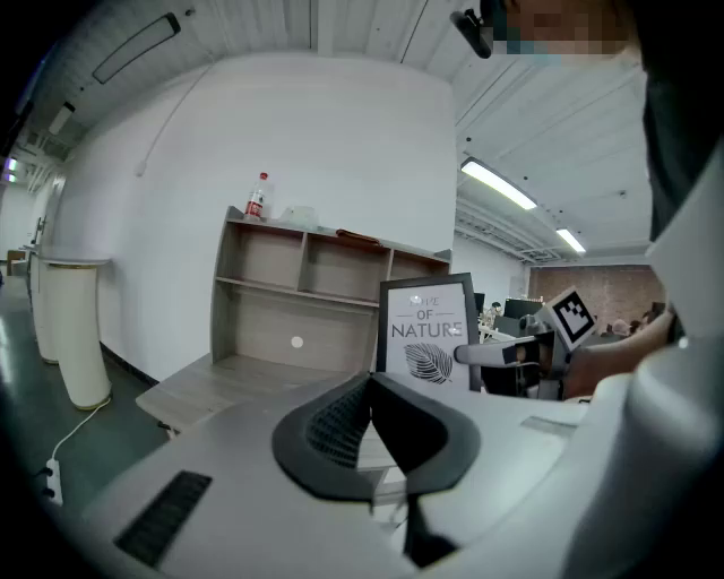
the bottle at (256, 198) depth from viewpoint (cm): 56
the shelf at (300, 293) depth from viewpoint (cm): 57
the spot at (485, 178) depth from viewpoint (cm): 135
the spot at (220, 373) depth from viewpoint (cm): 48
